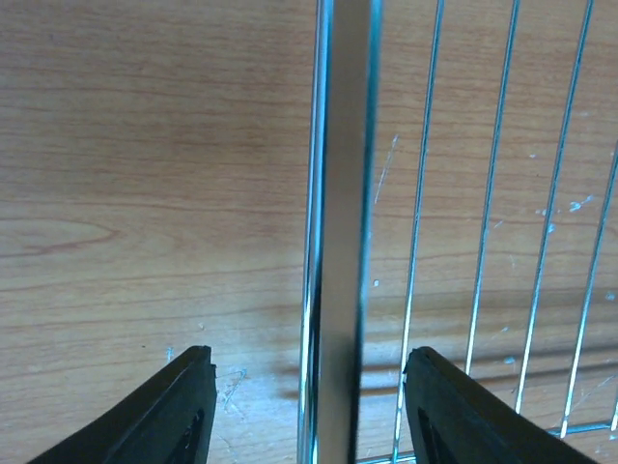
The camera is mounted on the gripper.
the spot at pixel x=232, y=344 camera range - 6 in
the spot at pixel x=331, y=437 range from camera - 7 in
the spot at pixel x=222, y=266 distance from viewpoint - 6 in
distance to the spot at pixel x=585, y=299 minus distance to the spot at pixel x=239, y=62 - 2 in
